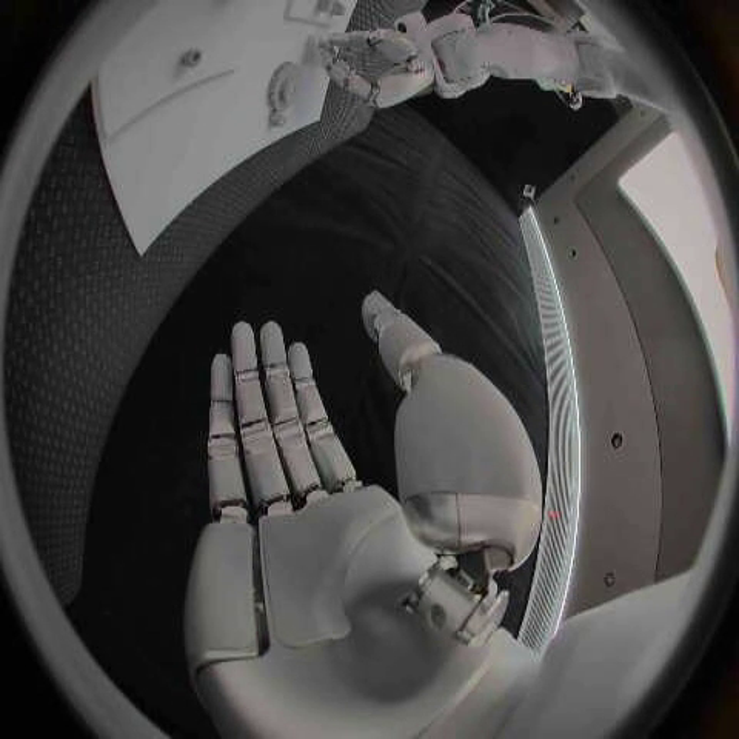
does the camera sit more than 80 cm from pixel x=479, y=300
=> yes
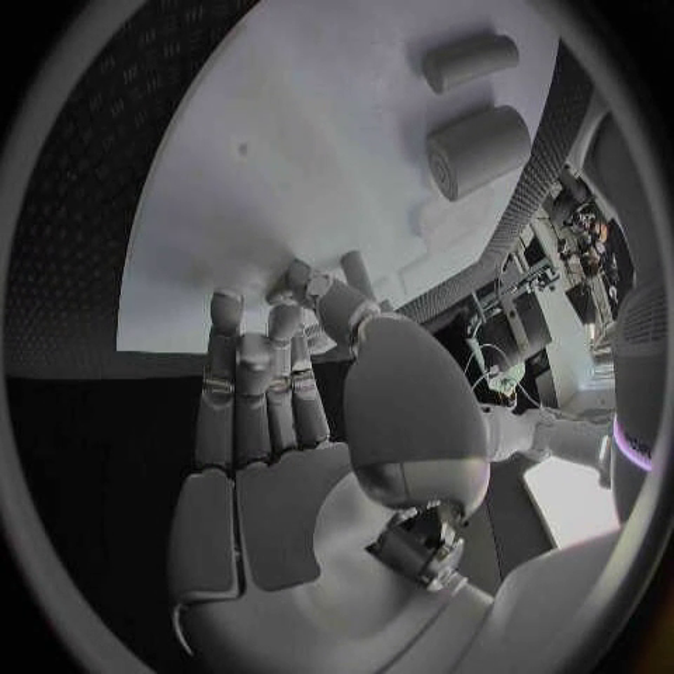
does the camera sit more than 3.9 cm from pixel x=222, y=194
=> yes
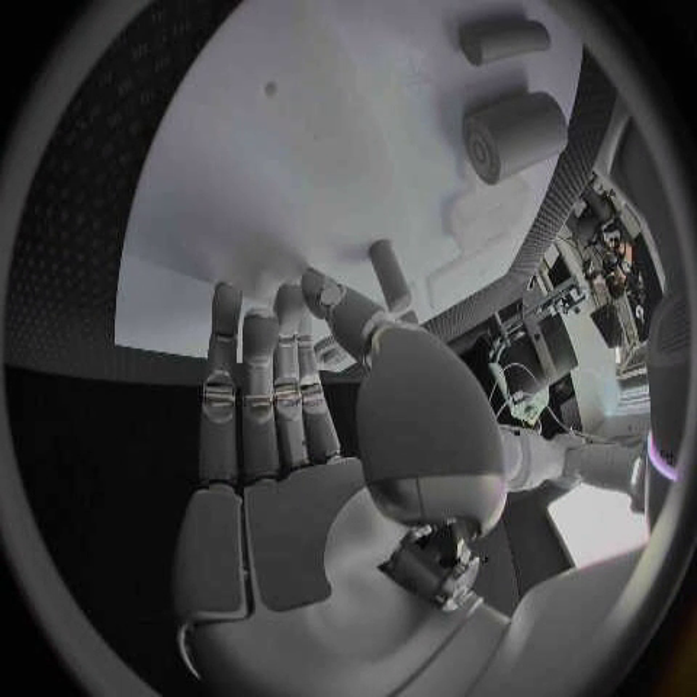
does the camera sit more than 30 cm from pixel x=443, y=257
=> no
